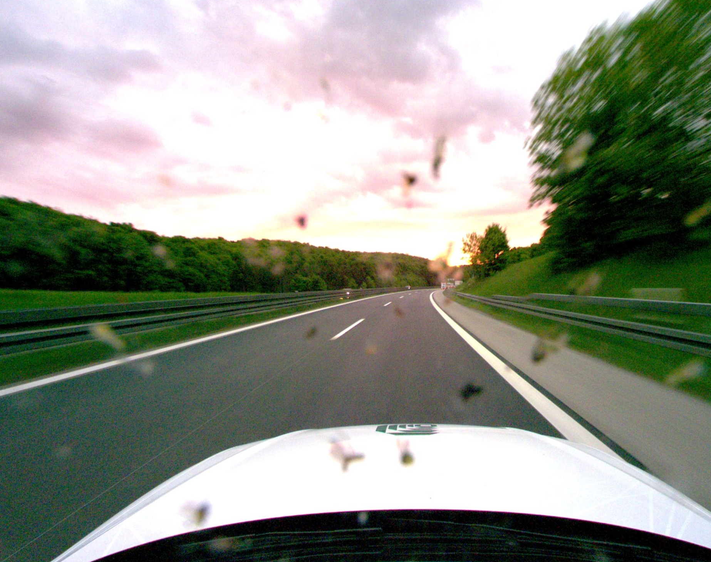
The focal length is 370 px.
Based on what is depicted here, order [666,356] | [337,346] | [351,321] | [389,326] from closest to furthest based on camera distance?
[666,356] → [337,346] → [389,326] → [351,321]

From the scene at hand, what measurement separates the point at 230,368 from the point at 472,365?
183 inches

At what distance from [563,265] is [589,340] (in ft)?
52.2

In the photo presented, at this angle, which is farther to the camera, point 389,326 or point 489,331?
point 389,326

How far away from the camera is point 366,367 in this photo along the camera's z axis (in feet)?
23.3

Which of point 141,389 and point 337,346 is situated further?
point 337,346

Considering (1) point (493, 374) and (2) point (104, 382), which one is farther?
(2) point (104, 382)

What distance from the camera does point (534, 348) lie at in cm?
848

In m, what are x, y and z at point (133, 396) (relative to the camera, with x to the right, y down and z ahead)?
(-3.06, 1.60, 5.69)

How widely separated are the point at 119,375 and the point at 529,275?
3147 centimetres

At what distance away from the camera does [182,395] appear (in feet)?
18.5

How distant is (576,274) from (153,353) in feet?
69.5

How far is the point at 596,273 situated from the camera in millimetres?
18214

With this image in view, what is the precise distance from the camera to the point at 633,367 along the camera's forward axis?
5.94 m

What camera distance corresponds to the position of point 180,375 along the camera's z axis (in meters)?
6.96

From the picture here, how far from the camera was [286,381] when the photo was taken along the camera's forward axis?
20.5 ft

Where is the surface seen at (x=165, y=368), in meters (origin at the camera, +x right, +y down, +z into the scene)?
(-3.50, 1.62, 7.55)

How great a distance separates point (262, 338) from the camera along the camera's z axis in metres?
11.6

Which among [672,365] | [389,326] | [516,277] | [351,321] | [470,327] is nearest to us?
[672,365]

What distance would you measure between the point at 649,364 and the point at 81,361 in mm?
10939

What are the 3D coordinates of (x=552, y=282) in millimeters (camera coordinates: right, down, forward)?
(12288, 103, 21751)

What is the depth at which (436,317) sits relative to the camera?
17534 millimetres

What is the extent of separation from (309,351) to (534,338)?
6.10 metres
